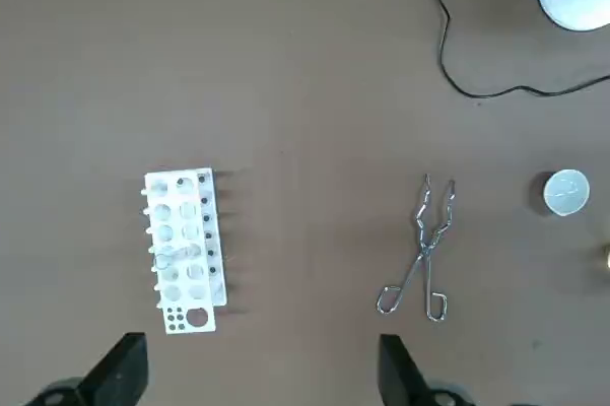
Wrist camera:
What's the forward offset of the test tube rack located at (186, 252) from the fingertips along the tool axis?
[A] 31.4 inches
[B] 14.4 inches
B

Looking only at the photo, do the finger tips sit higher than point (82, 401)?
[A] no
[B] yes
B

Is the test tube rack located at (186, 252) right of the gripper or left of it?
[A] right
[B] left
B

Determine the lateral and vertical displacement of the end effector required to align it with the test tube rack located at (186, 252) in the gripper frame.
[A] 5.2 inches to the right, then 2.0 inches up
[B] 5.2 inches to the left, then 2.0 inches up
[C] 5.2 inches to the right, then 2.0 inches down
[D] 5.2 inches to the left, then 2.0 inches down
D

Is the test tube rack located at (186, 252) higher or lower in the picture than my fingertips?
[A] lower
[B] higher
B

